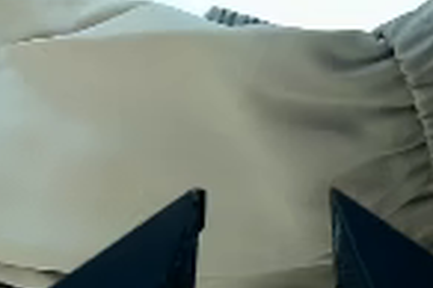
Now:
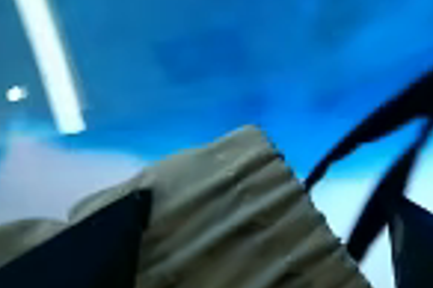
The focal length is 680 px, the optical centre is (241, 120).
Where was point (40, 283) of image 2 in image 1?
on the gripper
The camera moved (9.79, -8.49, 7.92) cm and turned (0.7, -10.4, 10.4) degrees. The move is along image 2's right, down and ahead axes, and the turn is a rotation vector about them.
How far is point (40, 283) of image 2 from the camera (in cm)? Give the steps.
Same point in image 1: it moves with the camera, so can't triangulate
Depth: about 11.3 cm
